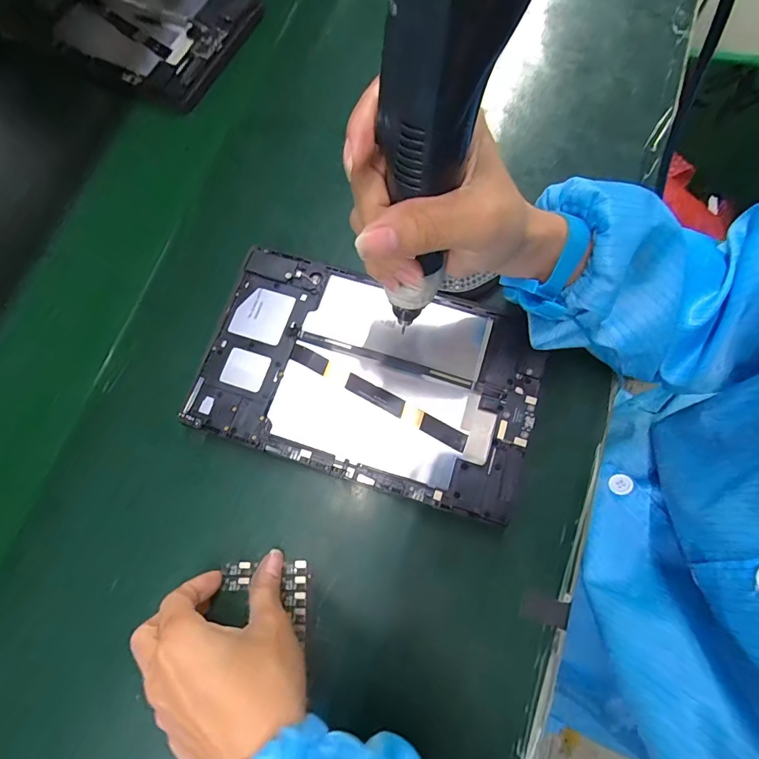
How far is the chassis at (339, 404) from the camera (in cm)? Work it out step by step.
Endpoints: (218, 326), (533, 421)
Physical size ≈ 24.3 cm
Size in pixels = √((533 - 218)² + (421 - 326)²) = 329 px
Focal length ≈ 430 px
Distance from the camera = focal length × physical size / size in pixels = 430 × 24.3 / 329 = 31.8 cm
